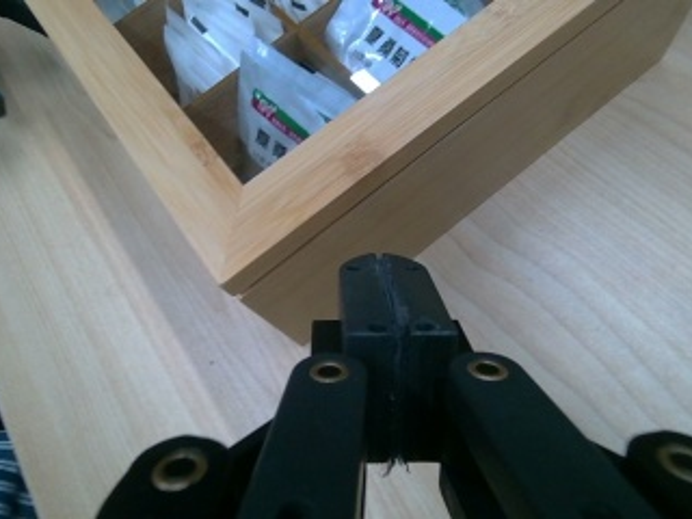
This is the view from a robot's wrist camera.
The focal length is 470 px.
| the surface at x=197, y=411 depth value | 21 centimetres |
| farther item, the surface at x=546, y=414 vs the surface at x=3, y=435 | the surface at x=3, y=435 |
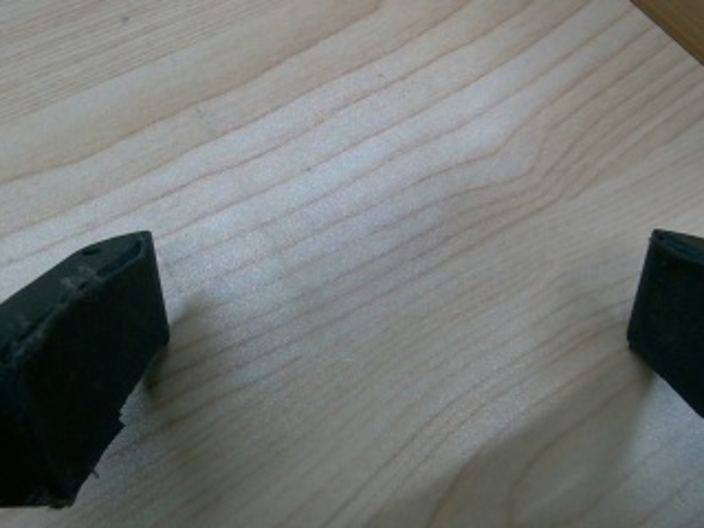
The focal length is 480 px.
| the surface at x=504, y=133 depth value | 11 centimetres |
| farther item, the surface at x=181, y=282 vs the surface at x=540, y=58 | the surface at x=540, y=58 |
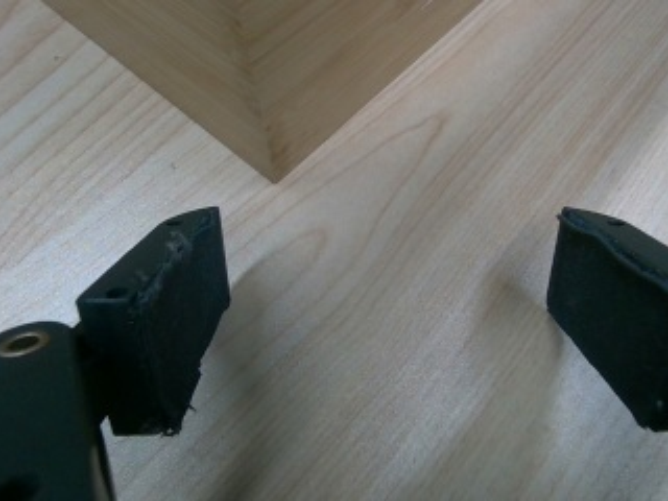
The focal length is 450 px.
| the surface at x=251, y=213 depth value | 11 centimetres |
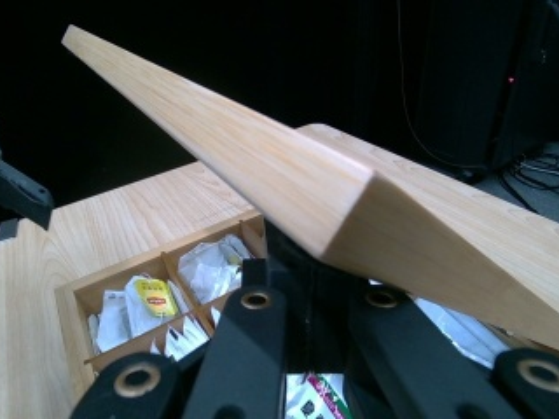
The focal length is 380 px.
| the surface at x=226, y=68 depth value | 109 centimetres |
